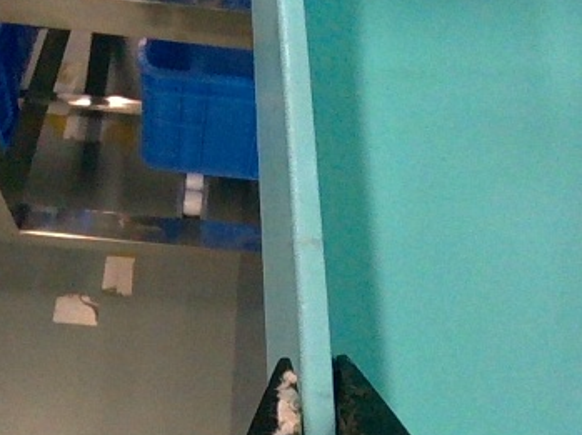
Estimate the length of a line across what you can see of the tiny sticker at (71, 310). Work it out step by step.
Physical span ≈ 6.5 cm
Edge pixels: (54, 310), (97, 310)
Span in pixels = 97 - 54 = 43 px
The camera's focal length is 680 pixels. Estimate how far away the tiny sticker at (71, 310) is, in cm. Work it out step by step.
Distance from the camera = focal length * physical span / span in pixels = 680 * 6.5 / 43 = 102.8 cm
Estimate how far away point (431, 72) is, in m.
0.21
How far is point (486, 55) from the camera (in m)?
0.21
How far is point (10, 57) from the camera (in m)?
0.79
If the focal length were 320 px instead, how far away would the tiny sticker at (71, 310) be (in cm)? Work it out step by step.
Distance from the camera = focal length * physical span / span in pixels = 320 * 6.5 / 43 = 48.4 cm
